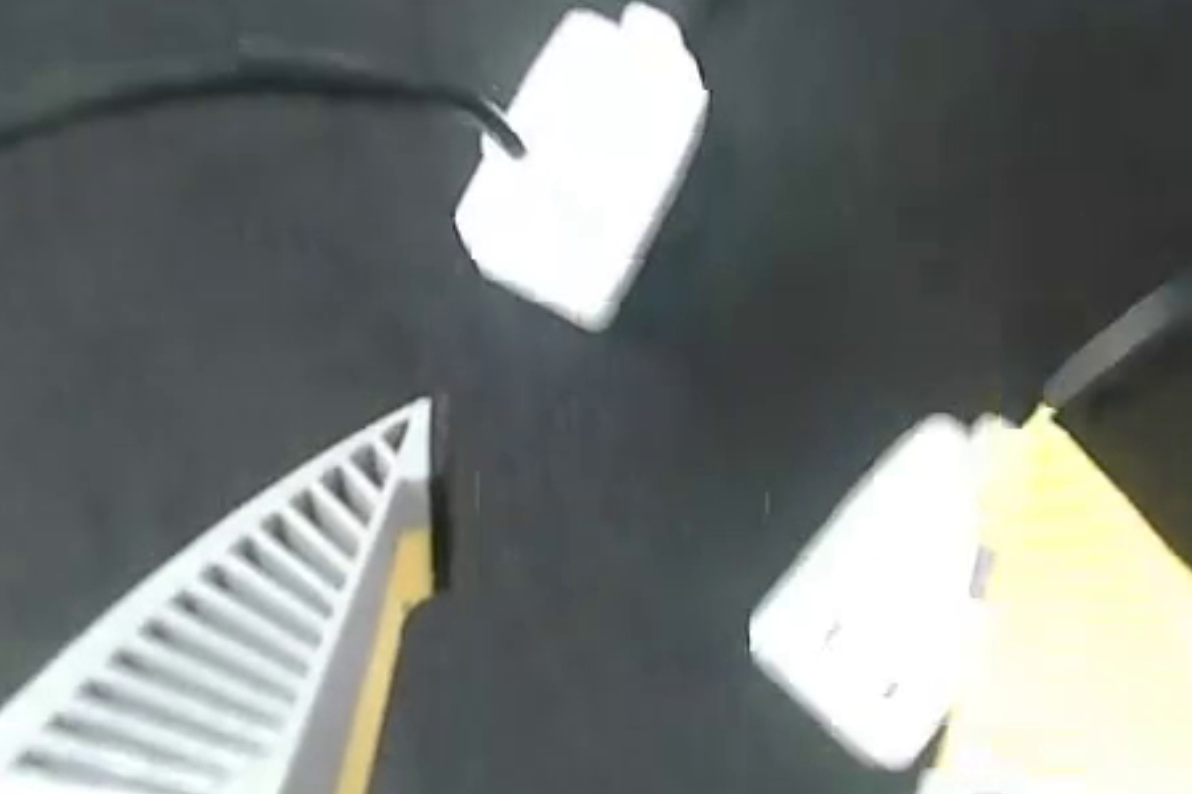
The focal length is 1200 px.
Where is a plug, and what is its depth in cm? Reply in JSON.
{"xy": [554, 220], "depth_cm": 22.2}
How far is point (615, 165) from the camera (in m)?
0.226
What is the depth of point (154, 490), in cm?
23.2
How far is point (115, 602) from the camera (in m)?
0.226
